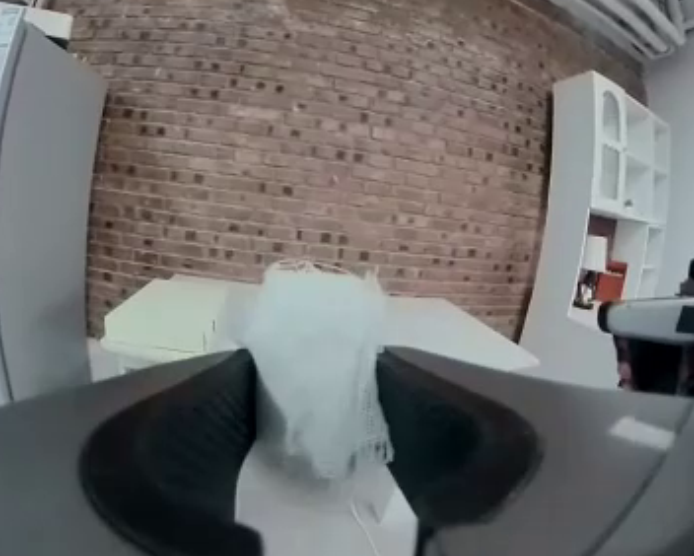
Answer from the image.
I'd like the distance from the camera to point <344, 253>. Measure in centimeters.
127.4
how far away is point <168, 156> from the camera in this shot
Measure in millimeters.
978
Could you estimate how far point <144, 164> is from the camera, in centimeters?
96.1
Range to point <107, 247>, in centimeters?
101.5
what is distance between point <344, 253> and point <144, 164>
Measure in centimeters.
91.4
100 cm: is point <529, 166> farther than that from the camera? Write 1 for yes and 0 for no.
1
